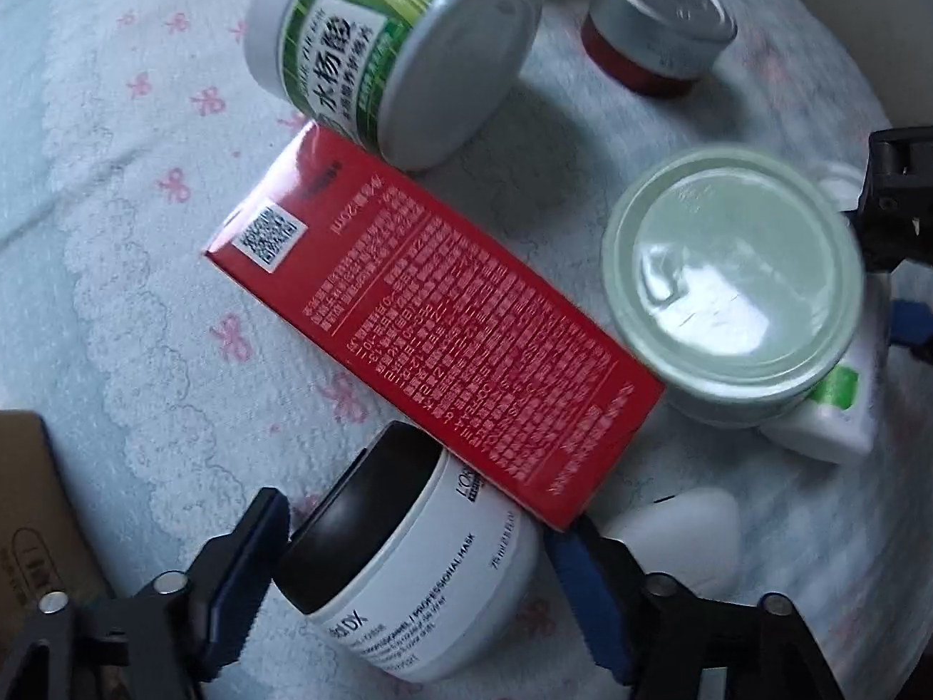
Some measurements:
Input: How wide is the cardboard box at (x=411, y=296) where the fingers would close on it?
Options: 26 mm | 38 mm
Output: 38 mm
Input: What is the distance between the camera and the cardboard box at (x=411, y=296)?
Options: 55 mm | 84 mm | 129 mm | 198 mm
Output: 84 mm
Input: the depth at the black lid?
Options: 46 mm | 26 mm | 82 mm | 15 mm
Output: 82 mm
